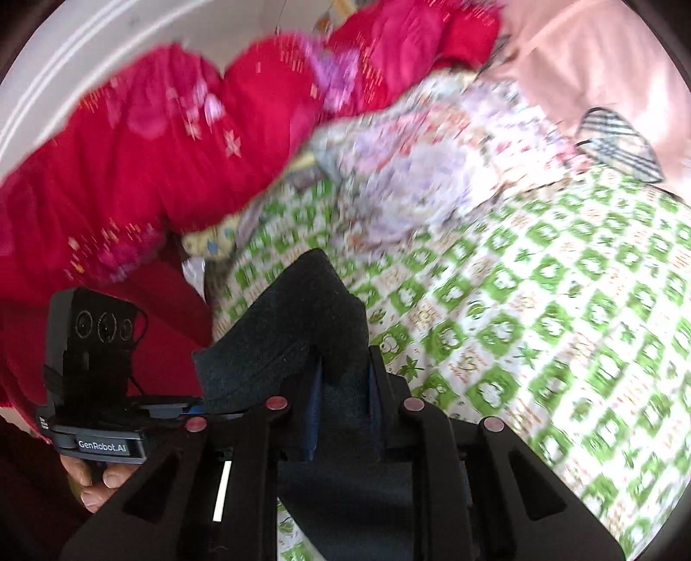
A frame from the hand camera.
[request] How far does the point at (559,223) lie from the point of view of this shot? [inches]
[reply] Around 10.2 inches
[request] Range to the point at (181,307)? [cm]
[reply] Around 40.9 centimetres
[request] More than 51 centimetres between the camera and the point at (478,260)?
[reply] No
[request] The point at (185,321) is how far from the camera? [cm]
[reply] Around 40.0 centimetres
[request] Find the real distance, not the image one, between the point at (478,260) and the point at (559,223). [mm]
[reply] Around 136 millimetres
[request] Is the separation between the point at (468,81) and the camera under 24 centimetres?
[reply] No
